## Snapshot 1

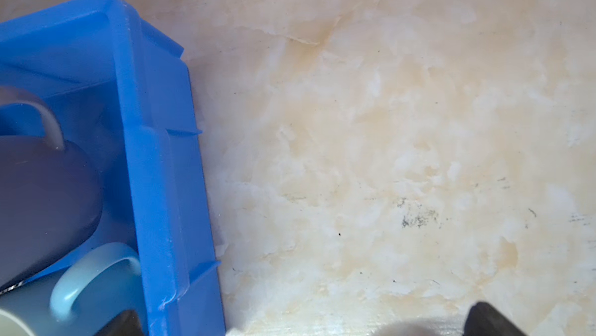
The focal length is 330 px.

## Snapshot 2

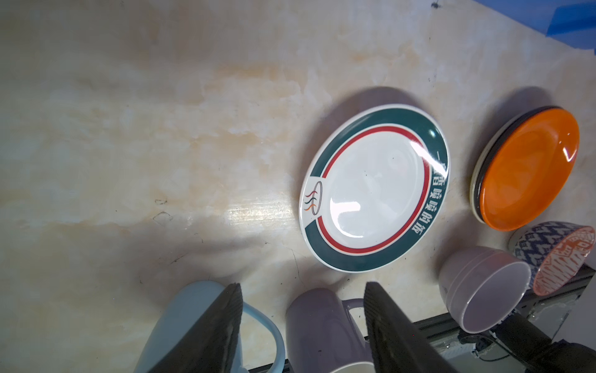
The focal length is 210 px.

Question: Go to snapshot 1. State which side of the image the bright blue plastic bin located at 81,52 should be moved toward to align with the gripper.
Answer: right

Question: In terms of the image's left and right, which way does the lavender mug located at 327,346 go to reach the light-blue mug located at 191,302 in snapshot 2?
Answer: left

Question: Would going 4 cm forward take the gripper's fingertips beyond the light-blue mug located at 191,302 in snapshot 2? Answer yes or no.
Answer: no

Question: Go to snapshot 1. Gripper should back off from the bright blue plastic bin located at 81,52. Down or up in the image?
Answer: down

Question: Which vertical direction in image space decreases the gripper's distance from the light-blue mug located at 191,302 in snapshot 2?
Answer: down

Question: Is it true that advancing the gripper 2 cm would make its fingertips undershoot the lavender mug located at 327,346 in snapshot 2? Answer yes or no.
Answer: yes

